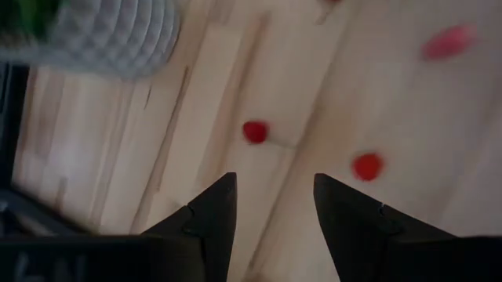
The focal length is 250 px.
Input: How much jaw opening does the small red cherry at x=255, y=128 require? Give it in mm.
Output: 25
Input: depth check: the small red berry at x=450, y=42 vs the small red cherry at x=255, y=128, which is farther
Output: small red cherry
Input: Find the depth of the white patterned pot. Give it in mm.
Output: 205
